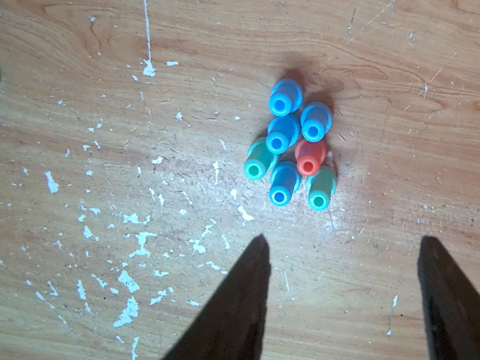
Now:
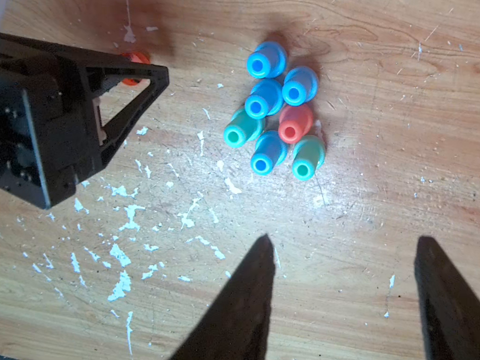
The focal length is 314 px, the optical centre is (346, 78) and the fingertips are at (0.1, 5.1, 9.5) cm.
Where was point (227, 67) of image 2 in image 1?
[245, 101]
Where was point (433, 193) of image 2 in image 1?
[435, 218]
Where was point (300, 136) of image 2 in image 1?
[316, 169]
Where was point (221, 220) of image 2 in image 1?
[233, 246]
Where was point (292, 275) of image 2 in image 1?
[300, 297]
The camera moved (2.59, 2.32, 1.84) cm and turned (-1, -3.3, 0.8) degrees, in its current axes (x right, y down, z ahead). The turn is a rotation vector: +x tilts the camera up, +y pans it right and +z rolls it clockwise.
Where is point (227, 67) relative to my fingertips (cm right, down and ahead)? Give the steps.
In image 1: (245, 101)
Lens distortion: small
Corrected for the turn = (245, 101) rotated by (1, 3.3, -0.8) degrees = (265, 96)
Parallax in x = 265 − 227 = 38 px
Pixels from centre = 265 − 346 = -81 px
Depth = (focal length × move right − pixels from centre × move ahead) ÷ parallax = (314 × 2.59 − (-81) × 1.84) ÷ 38 = (813.26 − (-149.04)) ÷ 38 = 962.3 ÷ 38 = 25.3 cm
Right of the camera = (x − centre x) × depth ÷ focal length = (227 − 346) × 25.3 ÷ 314 = -9.6 cm
Down from the camera = (y − centre y) × depth ÷ focal length = (67 − 78) × 25.3 ÷ 314 = -0.9 cm
Offset = (right, down, depth) − fingertips = (-9.6, -0.9, 25.3) − (0.1, 5.1, 9.5) = (-9.7, -6.0, 15.8) cm
Between the fingers? no
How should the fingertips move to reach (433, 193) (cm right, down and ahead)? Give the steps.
In image 1: (435, 218)
Lens distortion: small
Corrected for the turn = (435, 218) rotated by (1, 3.3, -0.8) degrees = (456, 213)
Parallax in x = 456 − 433 = 23 px
Pixels from centre = 456 − 346 = 110 px
Depth = (focal length × move right − pixels from centre × move ahead) ÷ parallax = (314 × 2.59 − 110 × 1.84) ÷ 23 = (813.26 − 202.4) ÷ 23 = 610.86 ÷ 23 = 26.6 cm
Right of the camera ≈ 7.4 cm
Down from the camera ≈ 9.1 cm
Offset = (right, down, depth) − fingertips = (7.4, 9.1, 26.6) − (0.1, 5.1, 9.5) = (7.3, 4.0, 17.1) cm
Between the fingers? no
